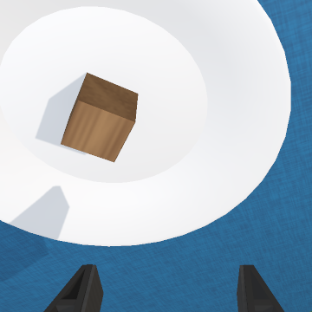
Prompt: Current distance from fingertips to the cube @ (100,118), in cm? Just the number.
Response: 10.0

